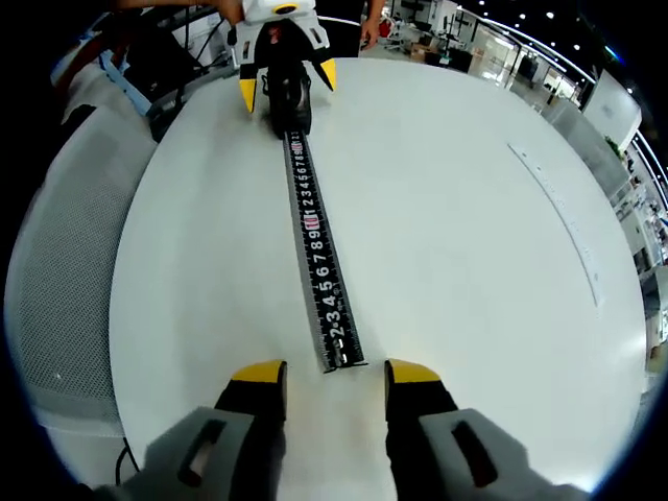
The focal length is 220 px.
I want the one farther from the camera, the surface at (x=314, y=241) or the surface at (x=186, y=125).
surface at (x=186, y=125)
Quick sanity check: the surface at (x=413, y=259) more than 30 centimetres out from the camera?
no
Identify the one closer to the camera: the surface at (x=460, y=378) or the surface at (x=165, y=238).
surface at (x=460, y=378)
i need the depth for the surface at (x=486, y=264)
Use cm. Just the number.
16.0
